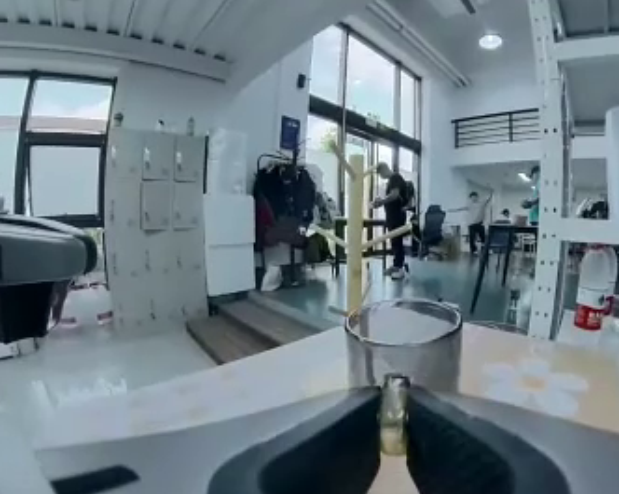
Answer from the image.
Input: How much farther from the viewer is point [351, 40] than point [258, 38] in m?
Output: About 1.82 m
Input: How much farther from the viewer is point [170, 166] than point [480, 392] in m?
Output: About 2.29 m
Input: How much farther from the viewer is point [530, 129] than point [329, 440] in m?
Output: About 4.24 m
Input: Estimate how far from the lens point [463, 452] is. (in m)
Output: About 0.06 m
